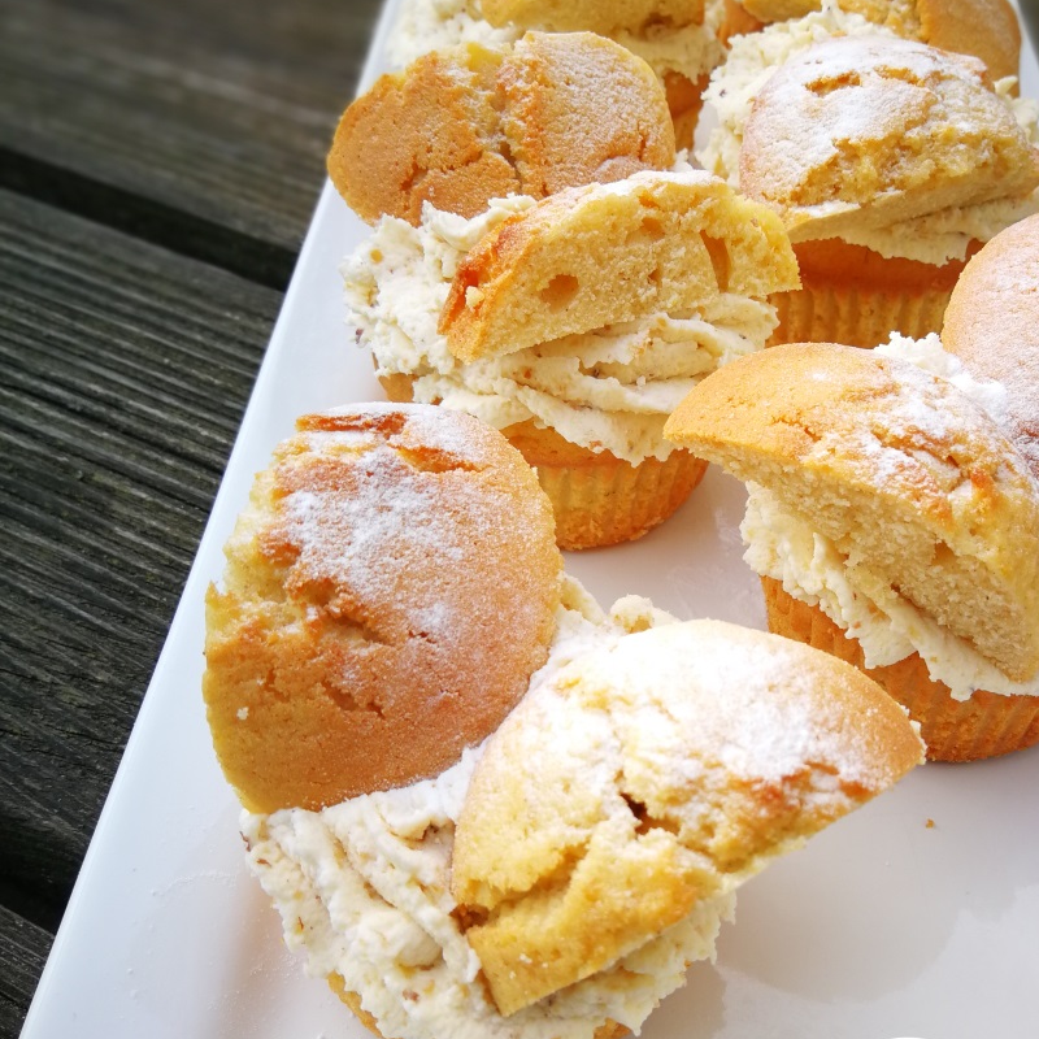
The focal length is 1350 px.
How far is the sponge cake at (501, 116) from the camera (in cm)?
28.5
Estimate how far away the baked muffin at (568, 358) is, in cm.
27.9
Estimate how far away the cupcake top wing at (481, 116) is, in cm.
28.5
